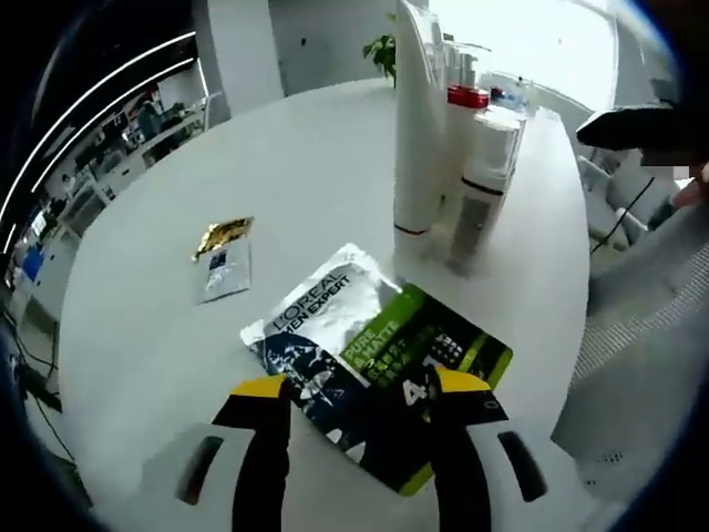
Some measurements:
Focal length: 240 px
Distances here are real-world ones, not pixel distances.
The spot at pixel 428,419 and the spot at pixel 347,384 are 2 inches apart.
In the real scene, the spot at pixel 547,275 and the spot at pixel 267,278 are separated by 10 inches, point to point.
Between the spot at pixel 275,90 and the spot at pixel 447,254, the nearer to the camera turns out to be the spot at pixel 447,254.
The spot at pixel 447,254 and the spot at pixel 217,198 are 12 inches apart.
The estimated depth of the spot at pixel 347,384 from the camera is 5 inches.
